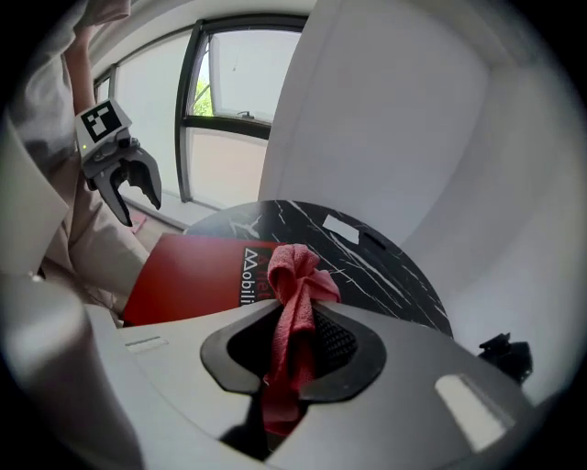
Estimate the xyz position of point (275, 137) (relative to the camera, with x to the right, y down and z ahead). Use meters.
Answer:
(-0.089, -0.463, 0.595)

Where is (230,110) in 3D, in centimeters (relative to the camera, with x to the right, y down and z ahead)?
(-58.9, -113.4, 97.8)

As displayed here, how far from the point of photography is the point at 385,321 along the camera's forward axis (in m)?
0.057

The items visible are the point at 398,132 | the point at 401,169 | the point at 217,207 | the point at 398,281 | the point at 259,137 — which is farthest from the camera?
the point at 217,207

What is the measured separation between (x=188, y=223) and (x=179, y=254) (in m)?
1.190

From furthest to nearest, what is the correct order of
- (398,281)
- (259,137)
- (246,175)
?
(246,175) > (259,137) > (398,281)

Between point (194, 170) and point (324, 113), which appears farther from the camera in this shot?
point (194, 170)

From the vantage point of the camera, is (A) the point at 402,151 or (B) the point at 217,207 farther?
(B) the point at 217,207

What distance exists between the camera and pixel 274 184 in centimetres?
75.6

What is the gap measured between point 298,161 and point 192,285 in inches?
26.79

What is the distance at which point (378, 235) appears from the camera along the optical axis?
47.9cm

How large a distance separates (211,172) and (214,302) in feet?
4.273

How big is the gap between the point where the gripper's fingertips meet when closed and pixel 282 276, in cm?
2.0

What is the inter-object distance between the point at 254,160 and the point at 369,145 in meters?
0.799

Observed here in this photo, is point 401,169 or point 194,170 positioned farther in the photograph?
point 194,170

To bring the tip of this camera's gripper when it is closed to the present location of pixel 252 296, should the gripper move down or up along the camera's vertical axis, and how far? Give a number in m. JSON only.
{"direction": "down", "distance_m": 0.038}

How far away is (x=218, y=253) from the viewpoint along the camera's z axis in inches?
8.66

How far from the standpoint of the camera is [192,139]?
92.2 centimetres

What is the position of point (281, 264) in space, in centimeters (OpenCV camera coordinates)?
(-1.0, 2.5, 10.3)

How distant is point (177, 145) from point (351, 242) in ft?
4.910

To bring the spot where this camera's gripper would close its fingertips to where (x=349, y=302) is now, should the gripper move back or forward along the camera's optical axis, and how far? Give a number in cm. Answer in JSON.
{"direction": "forward", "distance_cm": 14.3}

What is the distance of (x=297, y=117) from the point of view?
0.528 m

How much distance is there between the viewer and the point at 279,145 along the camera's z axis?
2.035 feet

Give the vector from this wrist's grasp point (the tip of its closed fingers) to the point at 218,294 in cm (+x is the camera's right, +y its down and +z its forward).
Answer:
(-9.8, 3.4, 6.4)

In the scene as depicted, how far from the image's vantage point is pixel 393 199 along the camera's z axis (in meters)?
0.702

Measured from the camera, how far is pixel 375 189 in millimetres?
688

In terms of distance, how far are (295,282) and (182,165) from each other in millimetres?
1508
